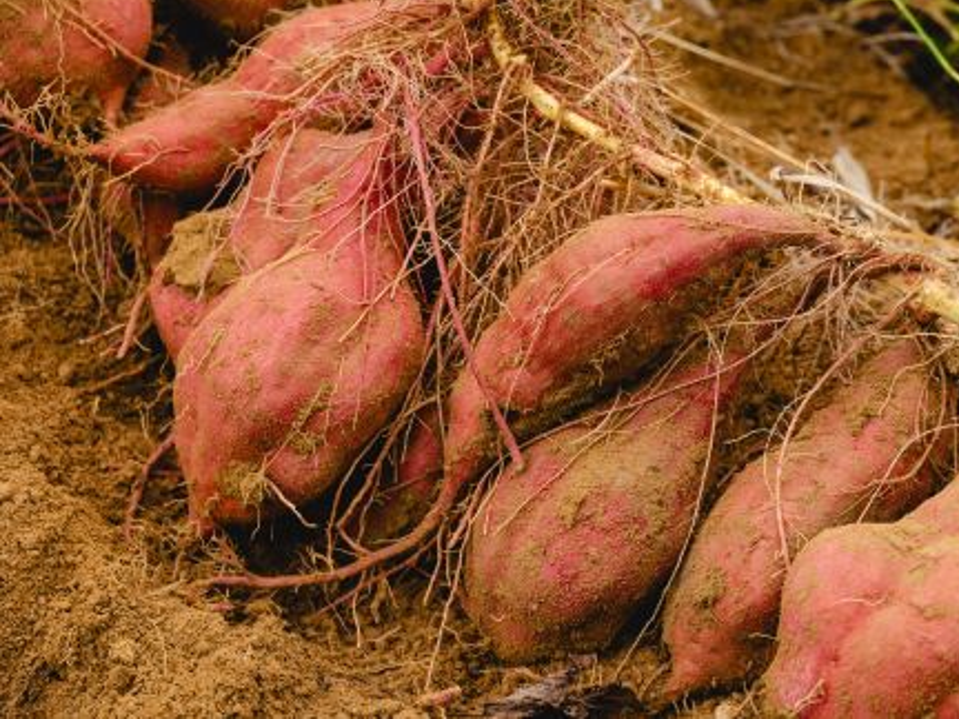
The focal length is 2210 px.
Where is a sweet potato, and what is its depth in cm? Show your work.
Location: (602, 314)
Edges: (447, 433), (766, 207)
Size in the image = √((766 - 447)² + (433 - 207)²) = 391 px
Real size ≈ 15.0 cm
Distance from the camera = focal length · real size / size in the image = 2210 · 15.0 / 391 = 84.8 cm
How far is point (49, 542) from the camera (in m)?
0.826
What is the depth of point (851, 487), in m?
0.829
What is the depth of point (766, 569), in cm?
80.9
